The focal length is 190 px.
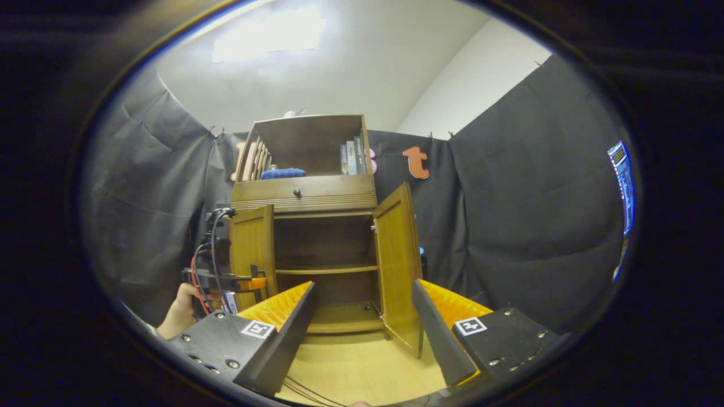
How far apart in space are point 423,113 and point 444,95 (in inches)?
18.62

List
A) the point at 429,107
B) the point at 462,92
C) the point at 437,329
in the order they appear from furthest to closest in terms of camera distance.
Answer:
the point at 429,107, the point at 462,92, the point at 437,329

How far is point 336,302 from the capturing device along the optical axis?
87.2 centimetres

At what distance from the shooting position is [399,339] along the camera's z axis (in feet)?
1.303

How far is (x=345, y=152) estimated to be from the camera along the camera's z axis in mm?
844

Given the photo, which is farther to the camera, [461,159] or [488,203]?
[461,159]

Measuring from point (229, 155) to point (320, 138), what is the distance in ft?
2.059

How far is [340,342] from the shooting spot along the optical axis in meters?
0.519

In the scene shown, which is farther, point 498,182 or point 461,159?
point 461,159

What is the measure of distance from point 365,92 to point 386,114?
569 mm

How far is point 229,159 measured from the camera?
885mm

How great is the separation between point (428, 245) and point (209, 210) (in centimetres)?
131.3

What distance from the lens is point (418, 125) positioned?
205.0 cm

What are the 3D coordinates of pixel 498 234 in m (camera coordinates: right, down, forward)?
(0.807, 0.183, 0.855)

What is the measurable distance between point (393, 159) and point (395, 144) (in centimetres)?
16.1

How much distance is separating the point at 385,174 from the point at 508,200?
801 millimetres

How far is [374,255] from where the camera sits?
0.706 meters

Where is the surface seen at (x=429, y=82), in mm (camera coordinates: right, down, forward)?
(864, -1868, 1710)

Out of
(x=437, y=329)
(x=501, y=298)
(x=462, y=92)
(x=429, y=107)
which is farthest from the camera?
(x=429, y=107)

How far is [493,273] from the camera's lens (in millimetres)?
819

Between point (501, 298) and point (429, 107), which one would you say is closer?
point (501, 298)

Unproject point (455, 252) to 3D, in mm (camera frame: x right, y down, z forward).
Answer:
(607, 331, 1046)

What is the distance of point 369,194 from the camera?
2.167 ft
